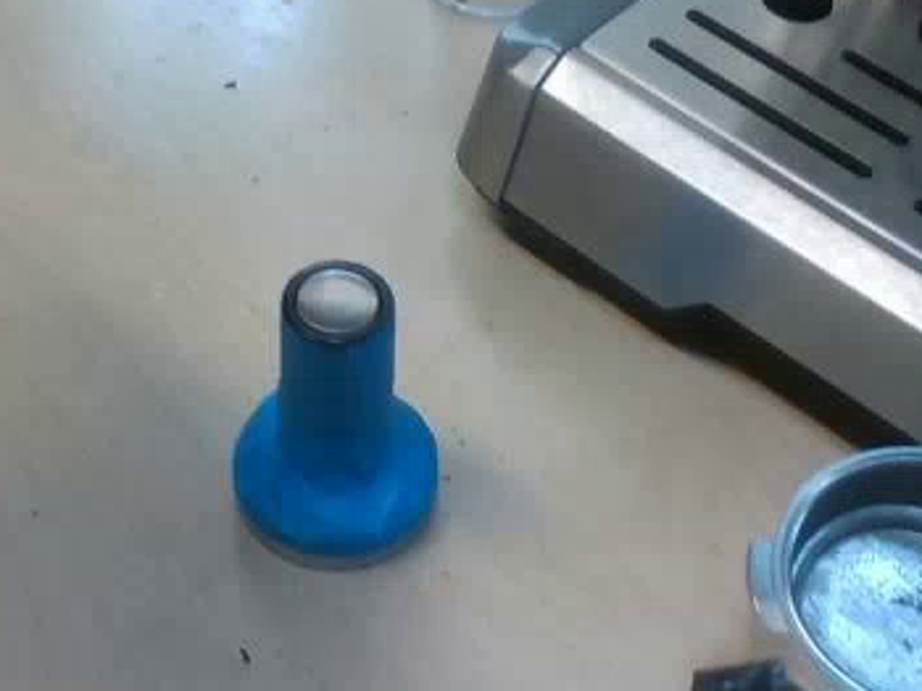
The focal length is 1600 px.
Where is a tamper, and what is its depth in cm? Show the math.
Position in the image: (335, 441)
Opposite edges: (254, 414), (417, 414)
Apparent span = 417 − 254 = 163 px
Actual span ≈ 4.0 cm
Distance = focal length × actual span ÷ apparent span = 1600 × 4.0 ÷ 163 = 39.3 cm
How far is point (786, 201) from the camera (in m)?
0.39
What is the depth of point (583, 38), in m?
0.41
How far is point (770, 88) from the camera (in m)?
0.40
